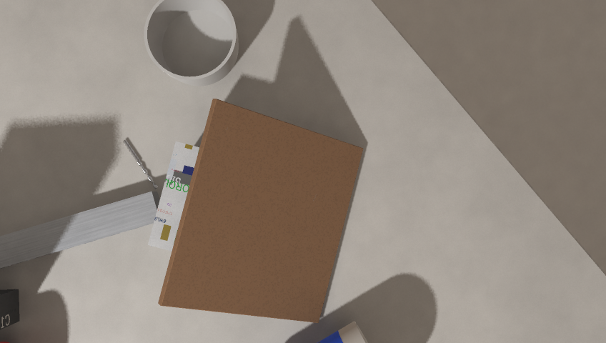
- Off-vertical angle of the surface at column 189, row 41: 90°
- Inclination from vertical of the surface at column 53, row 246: 90°
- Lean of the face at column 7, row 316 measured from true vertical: 0°
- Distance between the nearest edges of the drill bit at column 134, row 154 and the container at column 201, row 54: 67 millimeters
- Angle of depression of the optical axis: 88°
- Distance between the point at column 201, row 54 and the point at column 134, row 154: 103 millimeters
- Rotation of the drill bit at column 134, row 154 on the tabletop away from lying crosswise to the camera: 56°
